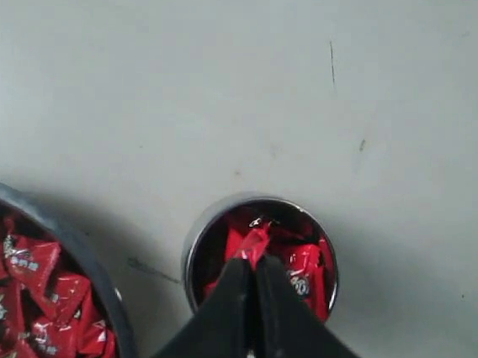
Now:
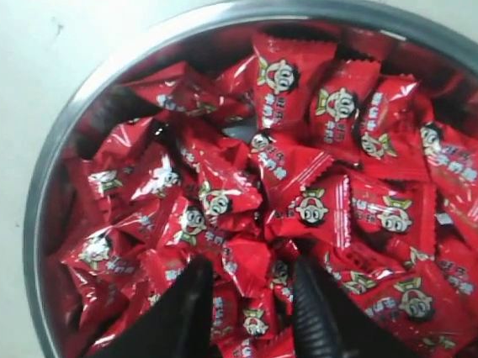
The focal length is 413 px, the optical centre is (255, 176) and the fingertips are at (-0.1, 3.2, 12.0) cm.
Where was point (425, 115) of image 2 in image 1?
[7, 231]
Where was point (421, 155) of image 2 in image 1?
[1, 259]
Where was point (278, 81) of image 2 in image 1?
out of view
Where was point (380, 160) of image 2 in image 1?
out of view
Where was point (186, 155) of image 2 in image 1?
out of view
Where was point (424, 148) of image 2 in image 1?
[4, 254]
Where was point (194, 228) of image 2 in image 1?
out of view
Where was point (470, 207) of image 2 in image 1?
[38, 290]
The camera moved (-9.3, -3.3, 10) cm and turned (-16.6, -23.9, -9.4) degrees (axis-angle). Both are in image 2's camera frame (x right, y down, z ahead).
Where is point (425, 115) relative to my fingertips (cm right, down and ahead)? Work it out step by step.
Match in image 1: (7, 231)
Lens distortion: small
Corrected for the turn = (7, 231) rotated by (16.6, 23.9, 9.4) degrees = (207, 87)
Disparity in x = 207 - 425 = -218 px
Pixels from centre = 207 - 255 = -48 px
Depth = (focal length * move right - pixels from centre * move ahead) / disparity = (413 * (-9.3) - (-48) * 10) / (-218) = (-3840.9 - (-480)) / (-218) = -3360.9 / (-218) = 15.4 cm
Right of the camera = (x - centre x) * depth / focal length = (425 - 255) * 15.4 / 413 = 6.3 cm
Down from the camera = (y - centre y) * depth / focal length = (115 - 176) * 15.4 / 413 = -2.3 cm
Offset = (right, down, depth) - fingertips = (6.3, -2.3, 15.4) - (-0.1, 3.2, 12.0) = (6.4, -5.5, 3.4) cm
Is that point where the fingertips would close? no
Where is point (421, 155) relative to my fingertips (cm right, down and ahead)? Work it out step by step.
Match in image 1: (1, 259)
Lens distortion: small
Corrected for the turn = (1, 259) rotated by (16.6, 23.9, 9.4) degrees = (201, 110)
Disparity in x = 201 - 421 = -220 px
Pixels from centre = 201 - 255 = -54 px
Depth = (focal length * move right - pixels from centre * move ahead) / disparity = (413 * (-9.3) - (-54) * 10) / (-220) = (-3840.9 - (-540)) / (-220) = -3300.9 / (-220) = 15.0 cm
Right of the camera = (x - centre x) * depth / focal length = (421 - 255) * 15.0 / 413 = 6.0 cm
Down from the camera = (y - centre y) * depth / focal length = (155 - 176) * 15.0 / 413 = -0.8 cm
Offset = (right, down, depth) - fingertips = (6.0, -0.8, 15.0) - (-0.1, 3.2, 12.0) = (6.1, -4.0, 3.0) cm
Is that point where the fingertips would close? no
